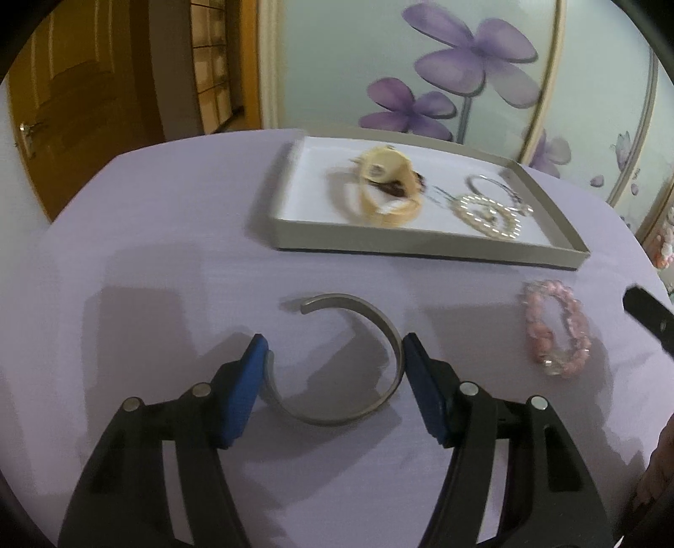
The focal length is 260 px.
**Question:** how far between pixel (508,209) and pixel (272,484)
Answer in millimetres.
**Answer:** 301 millimetres

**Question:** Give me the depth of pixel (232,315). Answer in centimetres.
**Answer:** 14.1 centimetres

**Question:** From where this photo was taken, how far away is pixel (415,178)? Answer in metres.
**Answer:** 0.203 metres

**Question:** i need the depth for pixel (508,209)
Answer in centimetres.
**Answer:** 22.3 centimetres

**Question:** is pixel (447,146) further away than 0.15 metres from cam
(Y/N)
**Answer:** Y

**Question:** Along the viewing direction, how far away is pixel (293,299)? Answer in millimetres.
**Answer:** 151 millimetres

